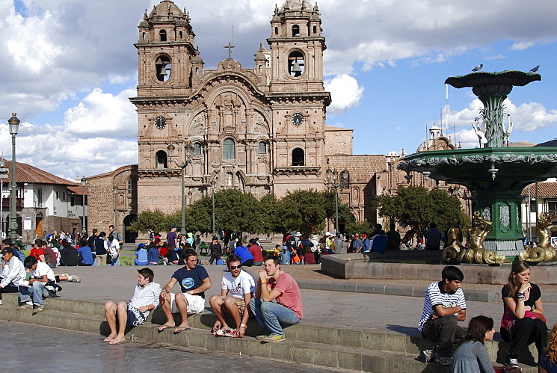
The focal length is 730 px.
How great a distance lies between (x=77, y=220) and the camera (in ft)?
242

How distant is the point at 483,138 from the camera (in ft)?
54.7

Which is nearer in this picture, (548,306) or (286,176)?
(548,306)

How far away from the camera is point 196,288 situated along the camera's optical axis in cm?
1071

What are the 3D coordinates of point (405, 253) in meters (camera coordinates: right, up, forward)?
(3.38, -1.77, 19.59)

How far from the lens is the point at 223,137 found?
199ft

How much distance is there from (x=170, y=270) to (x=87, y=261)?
4108 mm

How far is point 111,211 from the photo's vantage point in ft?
216

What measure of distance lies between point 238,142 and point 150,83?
898 centimetres

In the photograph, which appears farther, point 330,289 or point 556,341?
point 330,289

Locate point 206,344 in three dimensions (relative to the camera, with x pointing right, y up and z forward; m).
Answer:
(-0.96, -2.11, 9.80)

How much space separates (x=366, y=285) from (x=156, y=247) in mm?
14165

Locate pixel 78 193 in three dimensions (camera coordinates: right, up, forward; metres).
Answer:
(-20.51, -0.69, 74.72)

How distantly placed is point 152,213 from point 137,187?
405cm

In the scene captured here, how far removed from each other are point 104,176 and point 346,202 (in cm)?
2191

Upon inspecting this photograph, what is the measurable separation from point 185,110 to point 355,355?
5425 cm

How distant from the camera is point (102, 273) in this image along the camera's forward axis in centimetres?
2082

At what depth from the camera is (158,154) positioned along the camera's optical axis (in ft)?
203

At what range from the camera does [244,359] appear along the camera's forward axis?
30.3ft

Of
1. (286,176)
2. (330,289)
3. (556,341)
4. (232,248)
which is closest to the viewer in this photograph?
(556,341)

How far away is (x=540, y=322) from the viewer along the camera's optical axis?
7484mm

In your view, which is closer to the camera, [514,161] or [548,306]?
[548,306]

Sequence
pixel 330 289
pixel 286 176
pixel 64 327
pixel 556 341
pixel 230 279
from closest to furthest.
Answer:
pixel 556 341 < pixel 230 279 < pixel 64 327 < pixel 330 289 < pixel 286 176
